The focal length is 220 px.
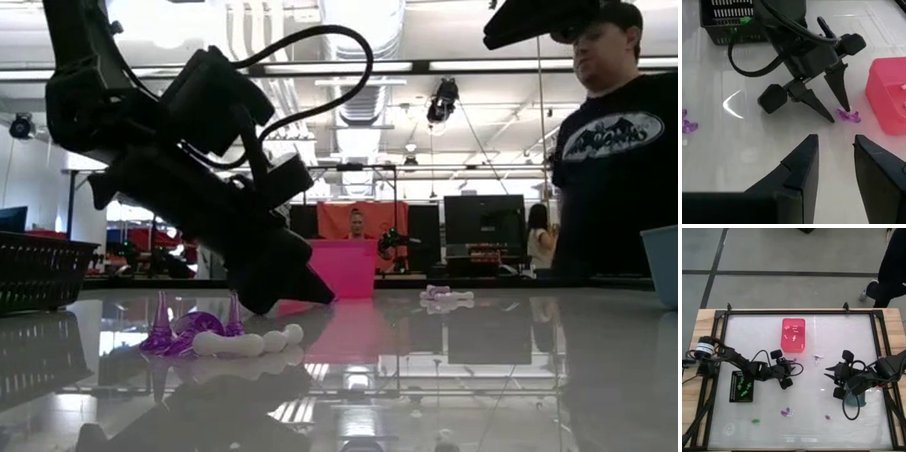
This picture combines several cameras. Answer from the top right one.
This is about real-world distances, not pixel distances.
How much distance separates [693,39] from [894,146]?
1.401 feet

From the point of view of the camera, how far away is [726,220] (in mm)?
37

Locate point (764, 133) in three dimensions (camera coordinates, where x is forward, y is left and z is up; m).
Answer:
(0.348, 0.044, -0.033)

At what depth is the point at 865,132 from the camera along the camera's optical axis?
0.360m

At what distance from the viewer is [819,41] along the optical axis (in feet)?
0.849

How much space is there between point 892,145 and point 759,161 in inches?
8.36

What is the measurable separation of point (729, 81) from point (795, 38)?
164mm

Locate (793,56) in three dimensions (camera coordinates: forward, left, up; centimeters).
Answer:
(29.2, 0.0, 7.2)

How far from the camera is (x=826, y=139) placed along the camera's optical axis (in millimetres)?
349

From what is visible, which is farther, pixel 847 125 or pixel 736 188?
pixel 847 125

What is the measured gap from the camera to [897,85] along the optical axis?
42.2 cm

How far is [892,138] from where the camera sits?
0.356 m

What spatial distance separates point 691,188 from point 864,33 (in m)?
0.470

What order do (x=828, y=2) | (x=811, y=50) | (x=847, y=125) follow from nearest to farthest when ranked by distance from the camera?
(x=811, y=50) < (x=847, y=125) < (x=828, y=2)

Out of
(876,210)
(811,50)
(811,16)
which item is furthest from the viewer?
(811,16)

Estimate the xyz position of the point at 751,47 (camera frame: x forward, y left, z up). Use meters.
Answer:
(0.458, 0.083, 0.130)

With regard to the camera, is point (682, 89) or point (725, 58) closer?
point (682, 89)

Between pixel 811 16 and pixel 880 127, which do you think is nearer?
pixel 880 127

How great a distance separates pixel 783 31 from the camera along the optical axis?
29.4cm

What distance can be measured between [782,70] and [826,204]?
0.824 feet

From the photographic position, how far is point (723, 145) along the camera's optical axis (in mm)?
333

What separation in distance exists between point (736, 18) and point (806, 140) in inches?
18.55

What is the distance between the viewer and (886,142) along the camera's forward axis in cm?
35.1
